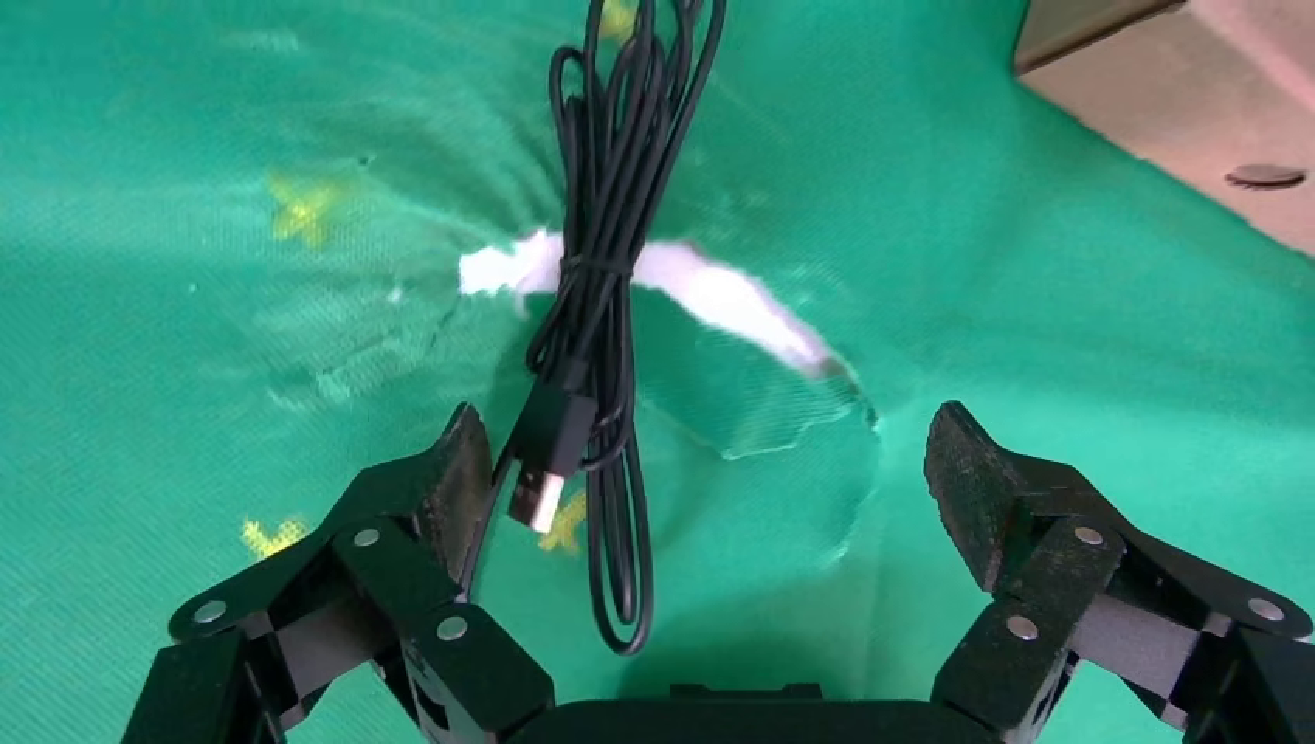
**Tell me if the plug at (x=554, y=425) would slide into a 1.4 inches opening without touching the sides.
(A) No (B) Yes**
B

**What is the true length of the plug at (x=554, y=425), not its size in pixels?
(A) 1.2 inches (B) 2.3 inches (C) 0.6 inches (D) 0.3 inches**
A

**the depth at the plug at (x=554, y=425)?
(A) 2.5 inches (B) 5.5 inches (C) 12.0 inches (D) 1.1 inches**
B

